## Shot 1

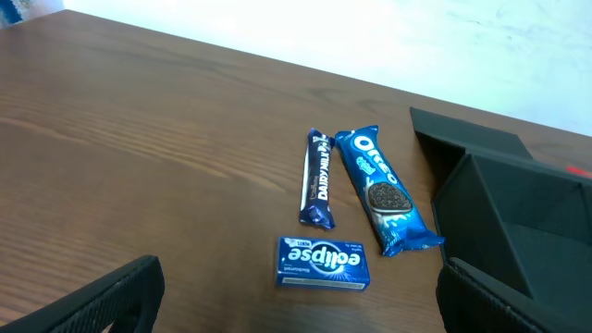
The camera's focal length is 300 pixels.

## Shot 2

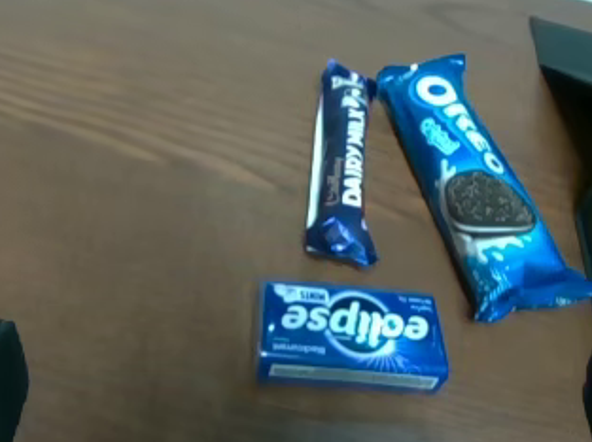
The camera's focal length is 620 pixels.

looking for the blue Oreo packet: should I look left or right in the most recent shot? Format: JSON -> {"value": "right"}
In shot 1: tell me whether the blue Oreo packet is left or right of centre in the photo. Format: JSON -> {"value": "right"}
